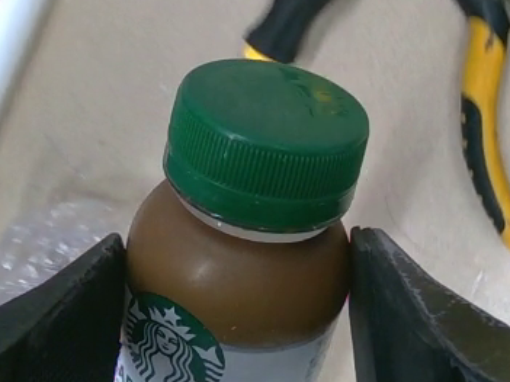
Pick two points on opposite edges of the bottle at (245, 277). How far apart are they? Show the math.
Actual span ~ 4.4 cm
Endpoints: (128, 263), (348, 291)
Span in the image = sqrt((348 - 128)**2 + (291 - 263)**2) = 222 px
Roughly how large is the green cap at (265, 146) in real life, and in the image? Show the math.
Actual span ~ 3.6 cm
Endpoints: (168, 127), (361, 165)
Span in the image = sqrt((361 - 168)**2 + (165 - 127)**2) = 197 px
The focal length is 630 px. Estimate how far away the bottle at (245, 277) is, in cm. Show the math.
Depth = focal length * actual span / span in the image = 630 * 4.4 / 222 = 12.5 cm
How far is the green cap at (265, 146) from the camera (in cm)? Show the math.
Depth = focal length * actual span / span in the image = 630 * 3.6 / 197 = 11.5 cm
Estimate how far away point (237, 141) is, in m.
0.11
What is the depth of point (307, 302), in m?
0.12
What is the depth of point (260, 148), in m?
0.11
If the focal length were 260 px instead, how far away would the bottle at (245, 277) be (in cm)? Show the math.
Depth = focal length * actual span / span in the image = 260 * 4.4 / 222 = 5.2 cm
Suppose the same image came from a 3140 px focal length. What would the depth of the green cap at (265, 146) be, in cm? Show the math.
Depth = focal length * actual span / span in the image = 3140 * 3.6 / 197 = 57.4 cm
